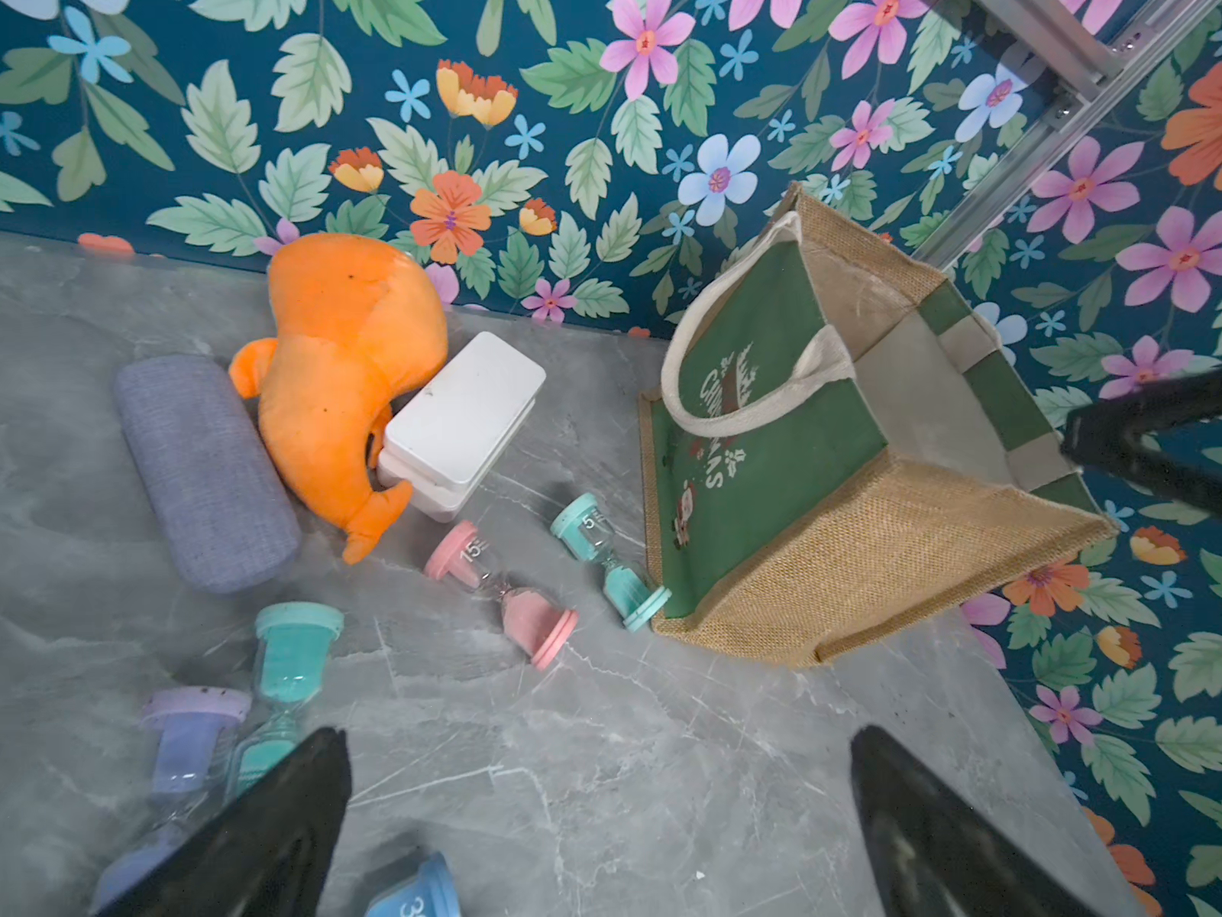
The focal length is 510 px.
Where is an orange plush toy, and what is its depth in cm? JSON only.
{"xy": [360, 345], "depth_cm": 34.5}
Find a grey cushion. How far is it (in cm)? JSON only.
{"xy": [217, 494], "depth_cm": 29.1}
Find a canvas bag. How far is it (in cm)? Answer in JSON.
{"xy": [858, 479], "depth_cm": 26.5}
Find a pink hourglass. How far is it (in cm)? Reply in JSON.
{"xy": [538, 625], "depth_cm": 34.1}
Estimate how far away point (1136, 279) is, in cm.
51.9
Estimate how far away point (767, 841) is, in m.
0.360
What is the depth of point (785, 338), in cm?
32.2
